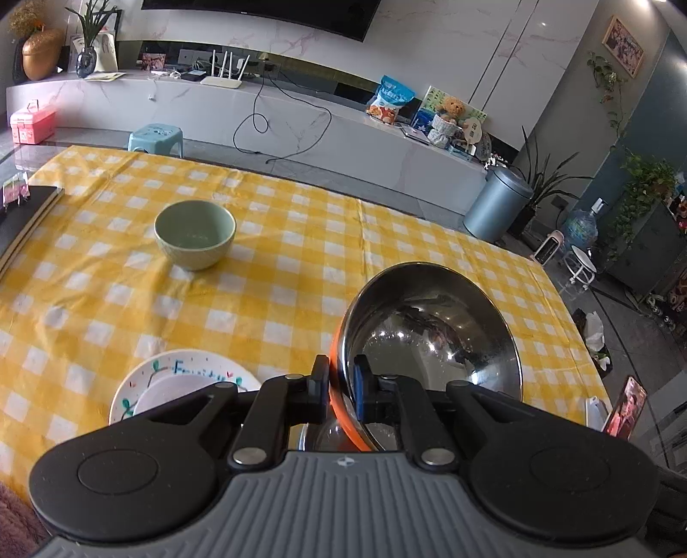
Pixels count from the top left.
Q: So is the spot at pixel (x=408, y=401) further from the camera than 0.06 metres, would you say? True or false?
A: true
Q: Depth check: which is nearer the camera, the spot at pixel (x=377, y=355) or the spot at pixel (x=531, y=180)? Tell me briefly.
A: Going with the spot at pixel (x=377, y=355).
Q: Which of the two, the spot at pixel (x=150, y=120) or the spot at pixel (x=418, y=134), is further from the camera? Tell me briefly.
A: The spot at pixel (x=418, y=134), by depth.
